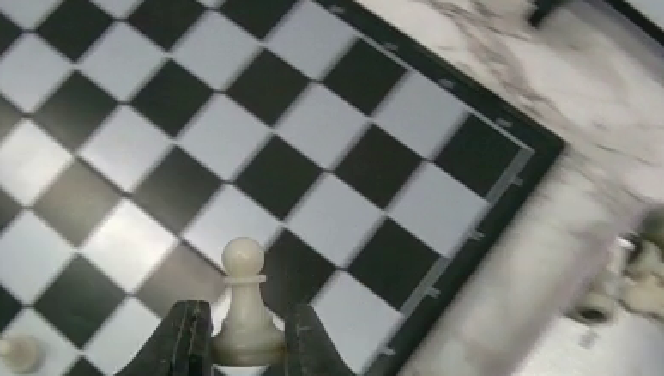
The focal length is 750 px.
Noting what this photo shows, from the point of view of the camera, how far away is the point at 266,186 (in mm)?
330

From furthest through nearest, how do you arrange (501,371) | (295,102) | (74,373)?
(295,102)
(501,371)
(74,373)

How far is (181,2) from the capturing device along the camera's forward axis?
1.183 ft

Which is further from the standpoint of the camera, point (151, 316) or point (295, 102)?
point (295, 102)

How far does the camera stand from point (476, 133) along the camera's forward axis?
13.49 inches

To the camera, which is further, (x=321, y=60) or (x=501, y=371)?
(x=321, y=60)

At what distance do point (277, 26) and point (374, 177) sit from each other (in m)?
0.088

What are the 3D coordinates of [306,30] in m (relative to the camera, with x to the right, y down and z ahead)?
(-0.013, -0.074, 0.357)

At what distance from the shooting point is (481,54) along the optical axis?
0.375 metres

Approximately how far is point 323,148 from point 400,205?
43 mm

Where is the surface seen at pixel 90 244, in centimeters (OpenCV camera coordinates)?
(-10.6, 2.5, 31.8)

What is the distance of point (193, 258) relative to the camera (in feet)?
1.043

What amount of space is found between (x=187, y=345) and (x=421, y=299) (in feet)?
0.689

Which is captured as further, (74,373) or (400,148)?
(400,148)

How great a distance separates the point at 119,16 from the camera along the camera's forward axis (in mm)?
357

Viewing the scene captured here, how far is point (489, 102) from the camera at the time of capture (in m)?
0.349

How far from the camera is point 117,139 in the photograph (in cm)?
33.5

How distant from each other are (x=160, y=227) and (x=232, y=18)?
0.108 meters

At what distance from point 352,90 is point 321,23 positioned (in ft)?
0.124

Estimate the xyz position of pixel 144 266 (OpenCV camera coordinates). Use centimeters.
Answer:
(-8.1, 3.4, 31.5)

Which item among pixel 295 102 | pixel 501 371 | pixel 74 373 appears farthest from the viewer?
pixel 295 102

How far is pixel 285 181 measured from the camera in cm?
33.1

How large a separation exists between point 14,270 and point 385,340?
0.162 meters
